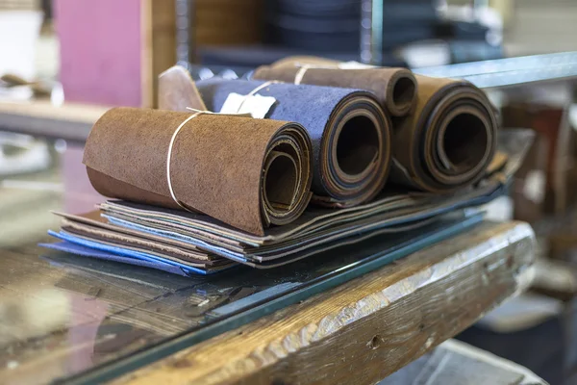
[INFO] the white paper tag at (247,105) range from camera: 1.44 m
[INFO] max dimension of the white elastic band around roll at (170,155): 0.11 m
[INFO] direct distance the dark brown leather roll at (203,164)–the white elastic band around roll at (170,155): 0.05 m
